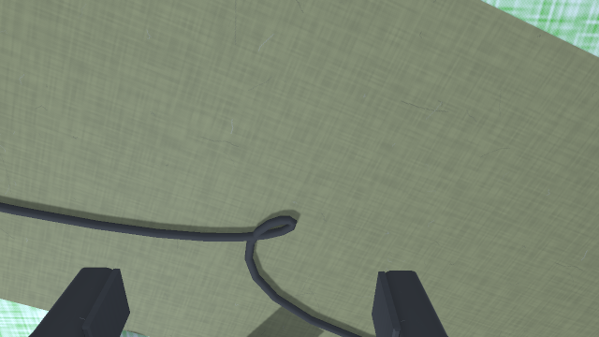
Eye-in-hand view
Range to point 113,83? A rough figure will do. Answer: 209 mm
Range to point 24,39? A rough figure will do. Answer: 198 mm
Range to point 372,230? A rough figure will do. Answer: 253 mm
